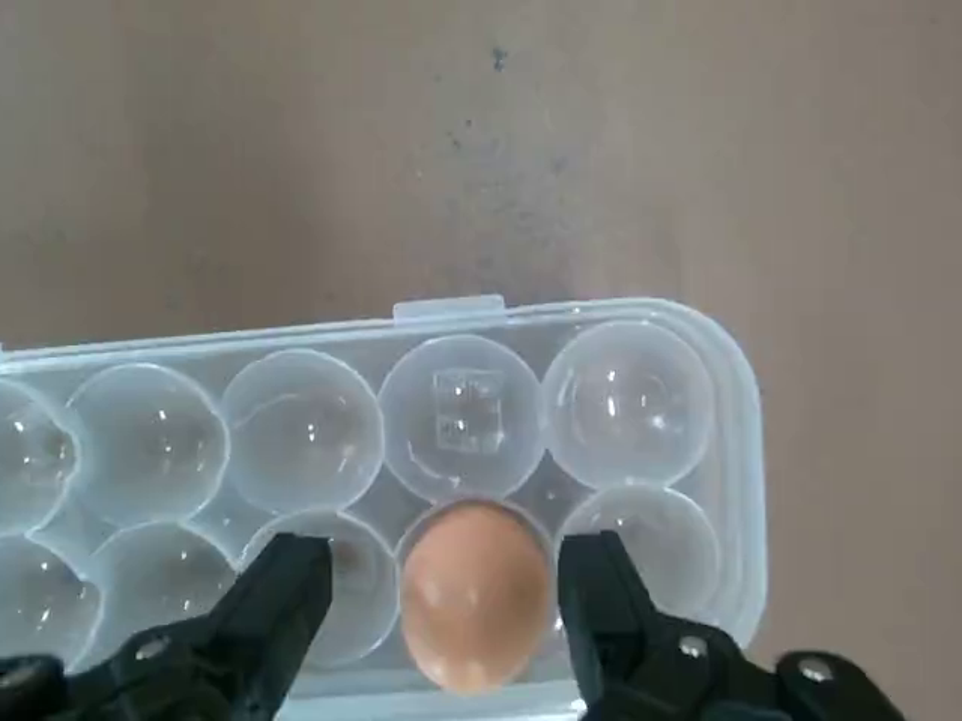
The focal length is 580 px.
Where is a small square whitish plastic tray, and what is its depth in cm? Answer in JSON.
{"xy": [158, 457], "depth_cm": 18.6}
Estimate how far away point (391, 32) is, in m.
0.19
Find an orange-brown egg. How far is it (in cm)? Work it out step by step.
Pixel: (475, 579)
Edge pixels: (476, 502), (476, 693)
Size in the image = 693 - 502 = 191 px
Real size ≈ 5.0 cm
Depth = focal length * real size / size in the image = 580 * 5.0 / 191 = 15.2 cm
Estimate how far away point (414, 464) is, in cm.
17.6
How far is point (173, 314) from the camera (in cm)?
19.6
